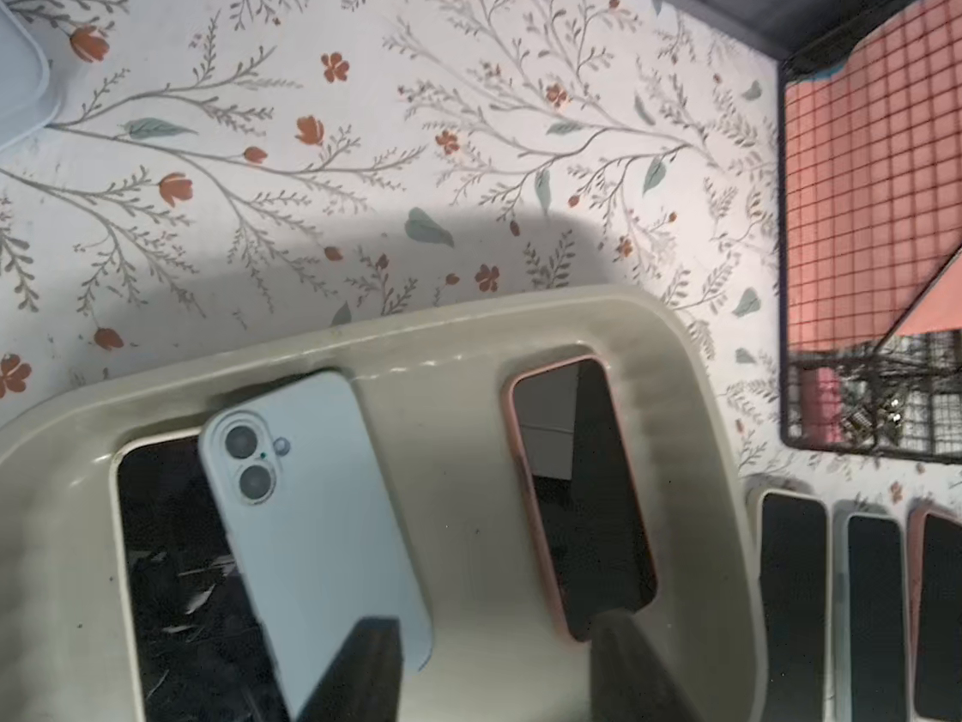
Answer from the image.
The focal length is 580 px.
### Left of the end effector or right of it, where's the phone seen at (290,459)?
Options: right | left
left

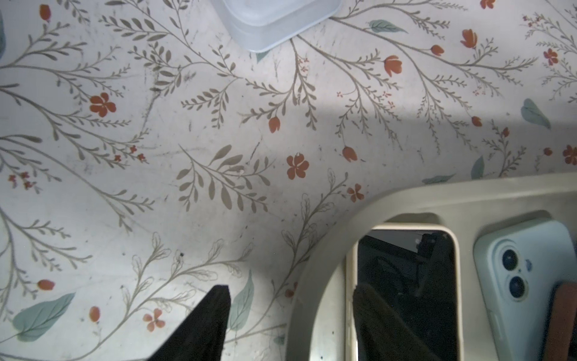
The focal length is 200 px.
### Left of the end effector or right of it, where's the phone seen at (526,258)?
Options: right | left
right

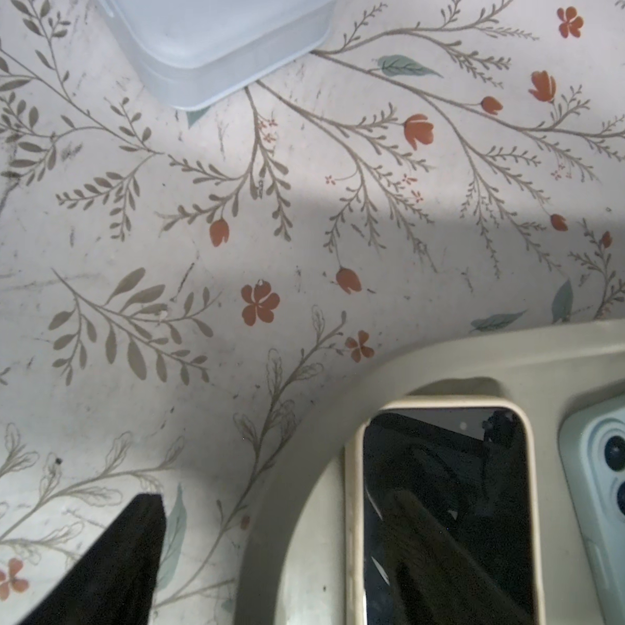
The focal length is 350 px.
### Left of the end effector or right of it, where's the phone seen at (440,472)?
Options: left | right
right

